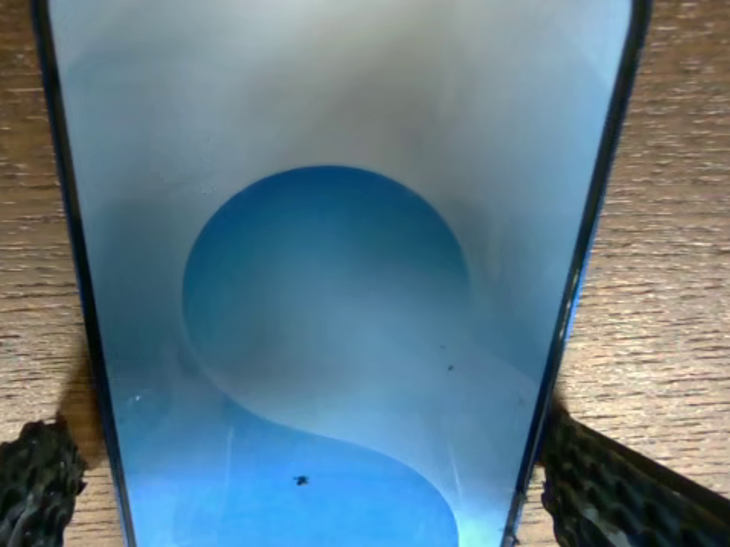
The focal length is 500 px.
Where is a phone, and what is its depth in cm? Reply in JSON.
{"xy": [336, 154], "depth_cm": 7.2}
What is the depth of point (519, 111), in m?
0.071
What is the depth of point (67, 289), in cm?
8.6
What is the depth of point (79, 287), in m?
0.084
